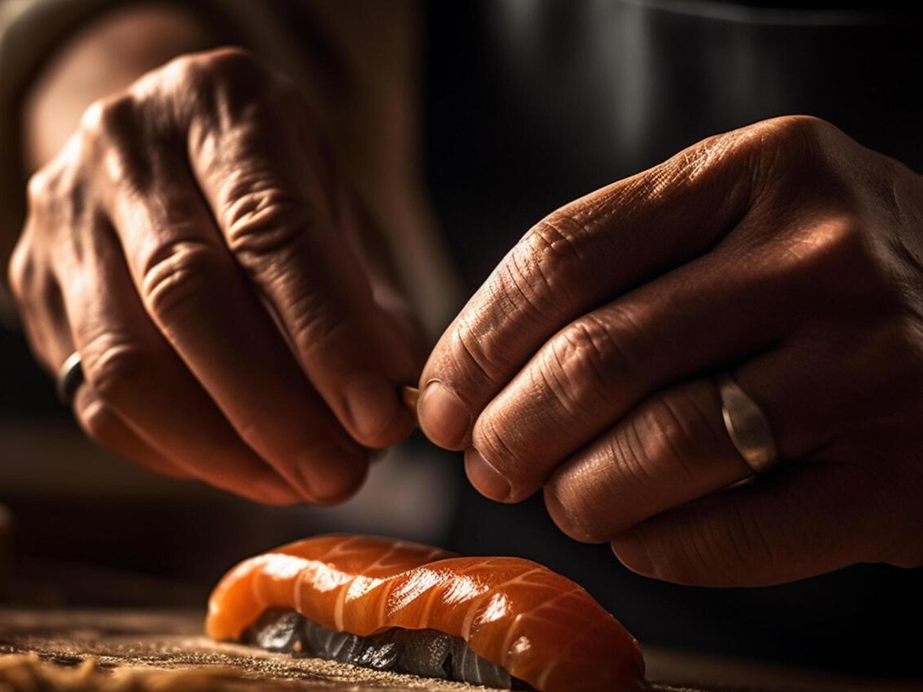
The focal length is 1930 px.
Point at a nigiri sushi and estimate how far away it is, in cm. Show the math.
Position in the image: (427, 615)
Opposite edges: (218, 586), (639, 652)
Size in the image = √((639 - 218)² + (652 - 586)²) = 426 px
Actual size ≈ 8.2 cm
Distance from the camera = focal length · actual size / size in the image = 1930 · 8.2 / 426 = 37.2 cm
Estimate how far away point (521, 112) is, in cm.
52.7
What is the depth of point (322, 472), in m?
0.397
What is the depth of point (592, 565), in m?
0.519
